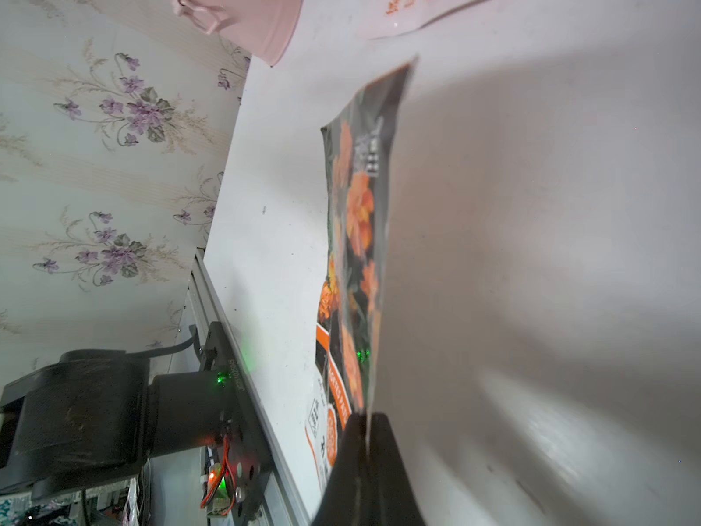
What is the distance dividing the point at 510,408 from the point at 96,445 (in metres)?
0.262

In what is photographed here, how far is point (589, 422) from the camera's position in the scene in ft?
0.275

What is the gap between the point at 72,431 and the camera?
0.205 metres

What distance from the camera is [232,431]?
0.868 feet

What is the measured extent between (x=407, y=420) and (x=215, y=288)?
0.346m

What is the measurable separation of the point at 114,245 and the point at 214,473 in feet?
1.231

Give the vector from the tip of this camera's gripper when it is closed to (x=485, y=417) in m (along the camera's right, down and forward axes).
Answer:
(0.046, 0.003, 0.012)

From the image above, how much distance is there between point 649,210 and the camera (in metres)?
0.078

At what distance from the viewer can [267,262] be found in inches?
11.12

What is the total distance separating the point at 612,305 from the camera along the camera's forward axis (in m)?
0.082

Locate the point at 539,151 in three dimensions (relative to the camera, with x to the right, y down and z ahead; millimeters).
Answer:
(67, -37, 102)

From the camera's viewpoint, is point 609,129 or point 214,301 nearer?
point 609,129

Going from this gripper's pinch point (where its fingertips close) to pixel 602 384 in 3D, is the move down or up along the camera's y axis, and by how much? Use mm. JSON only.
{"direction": "up", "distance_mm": 17}

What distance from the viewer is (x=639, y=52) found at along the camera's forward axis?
0.275 feet

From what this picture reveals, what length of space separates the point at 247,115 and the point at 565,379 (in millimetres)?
429

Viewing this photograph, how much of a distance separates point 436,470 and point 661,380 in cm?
8.3

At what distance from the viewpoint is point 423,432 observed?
0.416 feet

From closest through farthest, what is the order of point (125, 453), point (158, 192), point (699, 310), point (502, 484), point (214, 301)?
1. point (699, 310)
2. point (502, 484)
3. point (125, 453)
4. point (214, 301)
5. point (158, 192)

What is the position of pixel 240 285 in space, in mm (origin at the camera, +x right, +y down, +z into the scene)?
(-121, 23, 332)

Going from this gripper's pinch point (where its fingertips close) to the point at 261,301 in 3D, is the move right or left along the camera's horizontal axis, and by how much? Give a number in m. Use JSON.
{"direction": "left", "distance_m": 0.087}

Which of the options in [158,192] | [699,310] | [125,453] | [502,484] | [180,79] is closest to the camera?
[699,310]

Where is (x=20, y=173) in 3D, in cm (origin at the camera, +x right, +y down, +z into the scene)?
(-42.4, -10.7, 39.5)

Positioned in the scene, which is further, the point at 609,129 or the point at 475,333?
the point at 475,333

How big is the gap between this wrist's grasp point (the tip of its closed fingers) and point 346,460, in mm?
22

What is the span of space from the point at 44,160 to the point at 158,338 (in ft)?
0.998

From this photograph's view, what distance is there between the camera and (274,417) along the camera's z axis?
0.765 feet

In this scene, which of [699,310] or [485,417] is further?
[485,417]
